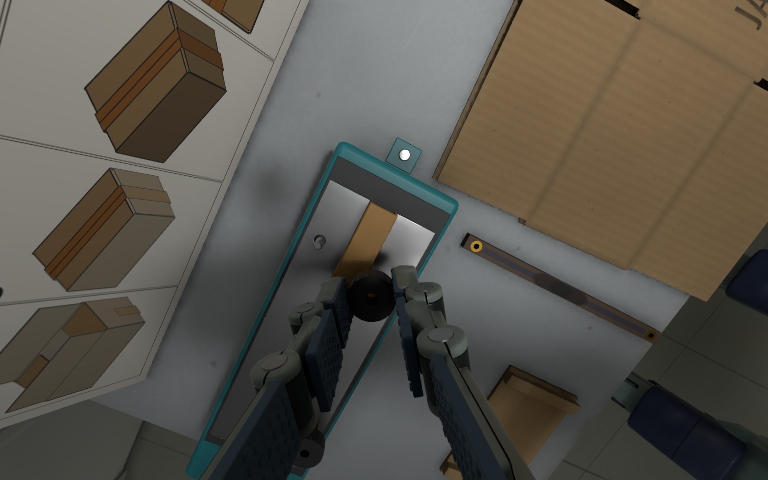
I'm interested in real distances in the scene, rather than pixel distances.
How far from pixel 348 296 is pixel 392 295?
0.023m

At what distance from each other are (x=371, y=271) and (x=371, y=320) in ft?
0.086

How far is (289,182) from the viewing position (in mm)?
285

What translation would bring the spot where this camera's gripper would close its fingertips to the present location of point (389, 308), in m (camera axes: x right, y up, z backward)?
(0.009, -0.002, -0.013)

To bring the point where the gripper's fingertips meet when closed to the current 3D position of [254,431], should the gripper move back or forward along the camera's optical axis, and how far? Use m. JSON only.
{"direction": "back", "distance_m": 0.082}

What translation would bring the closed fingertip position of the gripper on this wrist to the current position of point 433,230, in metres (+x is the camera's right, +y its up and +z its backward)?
(0.040, 0.040, -0.063)

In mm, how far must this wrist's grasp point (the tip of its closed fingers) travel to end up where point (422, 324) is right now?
51

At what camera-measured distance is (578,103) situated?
264 mm

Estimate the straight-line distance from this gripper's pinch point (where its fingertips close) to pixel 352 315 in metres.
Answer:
0.024

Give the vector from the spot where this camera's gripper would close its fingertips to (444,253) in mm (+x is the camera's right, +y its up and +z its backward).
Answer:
(61, 22, -136)

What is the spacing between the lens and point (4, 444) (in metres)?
0.522

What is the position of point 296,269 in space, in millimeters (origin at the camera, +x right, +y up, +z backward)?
(-60, -20, -232)

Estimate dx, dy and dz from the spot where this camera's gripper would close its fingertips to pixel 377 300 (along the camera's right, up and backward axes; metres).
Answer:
(0.003, 0.002, -0.014)

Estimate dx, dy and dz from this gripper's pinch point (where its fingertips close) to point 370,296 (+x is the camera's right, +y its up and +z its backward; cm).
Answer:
(-0.1, 0.2, -2.4)

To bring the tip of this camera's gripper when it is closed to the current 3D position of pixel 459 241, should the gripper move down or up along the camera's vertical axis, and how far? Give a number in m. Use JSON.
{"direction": "up", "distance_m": 0.033}

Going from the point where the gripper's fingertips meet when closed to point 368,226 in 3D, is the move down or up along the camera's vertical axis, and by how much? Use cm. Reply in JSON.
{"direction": "up", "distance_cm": 4.2}

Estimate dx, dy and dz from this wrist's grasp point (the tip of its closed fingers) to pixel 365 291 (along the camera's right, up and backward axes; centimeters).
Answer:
(-0.3, 0.7, -1.1)

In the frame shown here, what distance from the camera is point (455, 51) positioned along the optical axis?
0.263 meters

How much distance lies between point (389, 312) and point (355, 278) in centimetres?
2.6

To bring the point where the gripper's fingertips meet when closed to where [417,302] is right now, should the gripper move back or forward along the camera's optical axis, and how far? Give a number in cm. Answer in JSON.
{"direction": "back", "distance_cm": 2.8}
